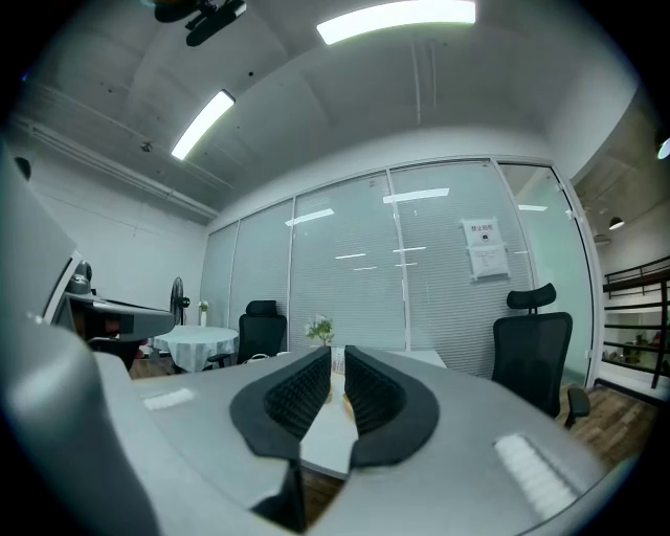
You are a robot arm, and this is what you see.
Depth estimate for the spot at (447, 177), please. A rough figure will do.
115 cm
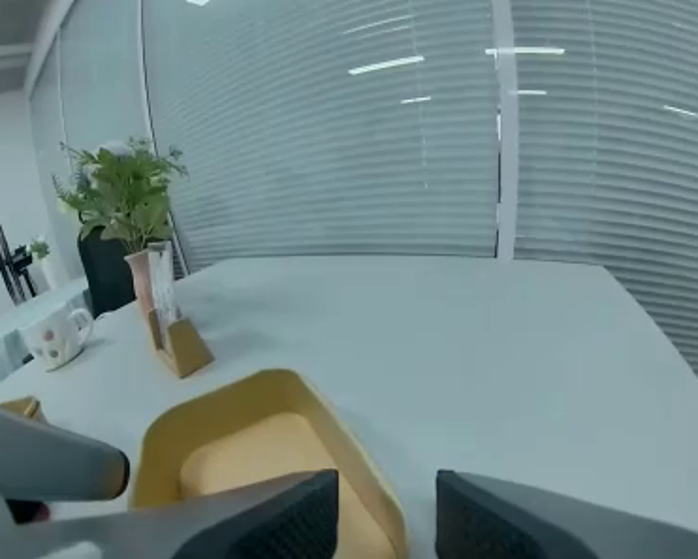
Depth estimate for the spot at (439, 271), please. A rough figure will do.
49 cm
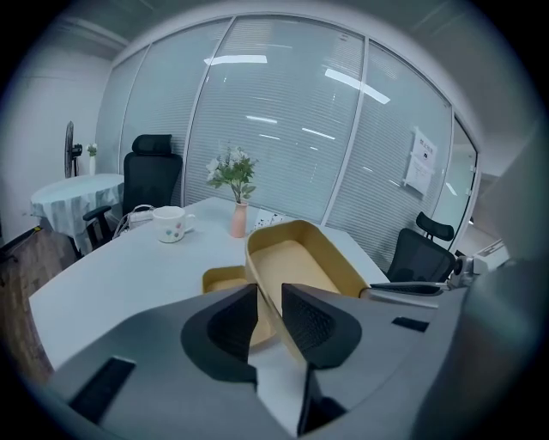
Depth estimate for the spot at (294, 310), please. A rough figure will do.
9 cm
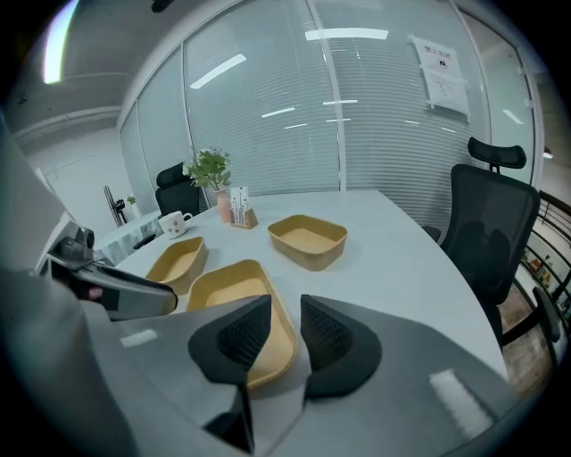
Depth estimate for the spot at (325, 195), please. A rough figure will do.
67 cm
